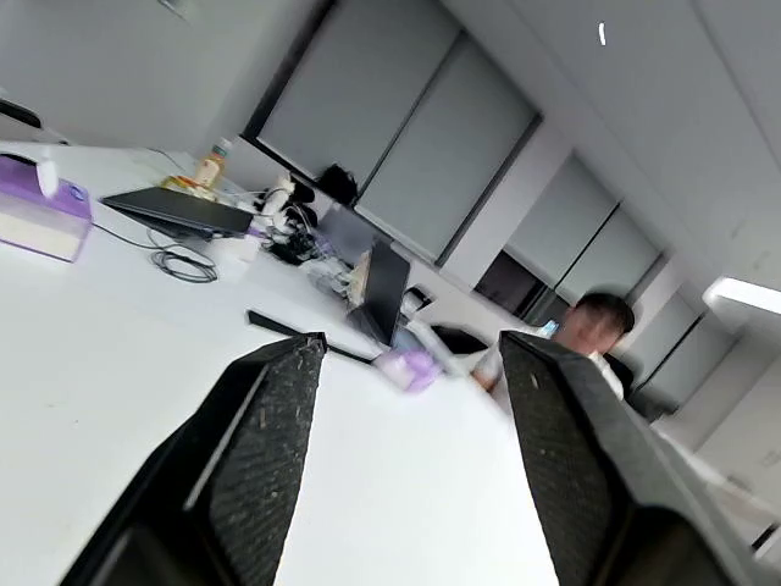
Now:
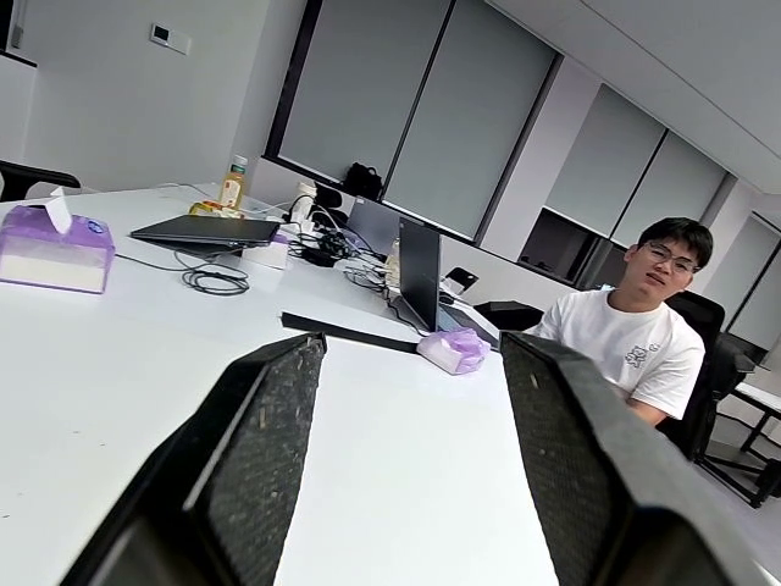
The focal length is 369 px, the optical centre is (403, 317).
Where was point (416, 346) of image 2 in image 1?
[372, 361]
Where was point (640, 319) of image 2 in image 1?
hidden
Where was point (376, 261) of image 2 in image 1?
[340, 269]
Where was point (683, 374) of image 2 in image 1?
hidden
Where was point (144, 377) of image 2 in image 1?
[113, 358]
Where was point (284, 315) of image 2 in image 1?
[249, 313]
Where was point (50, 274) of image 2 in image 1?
[25, 234]
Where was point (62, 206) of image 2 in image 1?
[52, 170]
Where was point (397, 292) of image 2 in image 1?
[357, 304]
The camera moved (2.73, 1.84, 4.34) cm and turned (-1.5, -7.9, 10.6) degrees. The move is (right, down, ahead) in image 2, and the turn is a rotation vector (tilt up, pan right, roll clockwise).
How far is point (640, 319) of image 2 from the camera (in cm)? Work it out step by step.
In image 1: hidden, so can't triangulate
Depth ≈ 114.4 cm
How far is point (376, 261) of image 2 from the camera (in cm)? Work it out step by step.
In image 1: (340, 269)
Lens distortion: small
With the camera's turn undone = (340, 269) rotated by (1.5, 7.9, -10.6) degrees = (383, 268)
Shift in x = 383 - 376 = 7 px, too small to triangulate
Depth ≈ 149.0 cm
